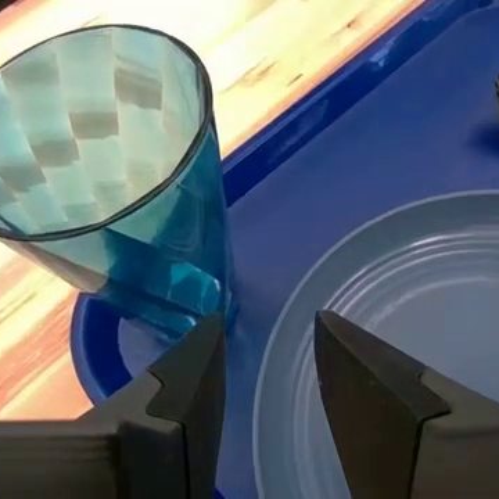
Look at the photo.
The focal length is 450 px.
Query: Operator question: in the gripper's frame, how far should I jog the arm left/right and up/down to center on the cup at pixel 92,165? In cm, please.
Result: 7.1 centimetres to the left; 2.4 centimetres up
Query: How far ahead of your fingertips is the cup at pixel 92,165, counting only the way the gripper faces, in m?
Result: 0.105 metres
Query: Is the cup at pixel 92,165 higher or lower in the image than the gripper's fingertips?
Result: higher
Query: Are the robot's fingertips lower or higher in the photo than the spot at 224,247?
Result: lower
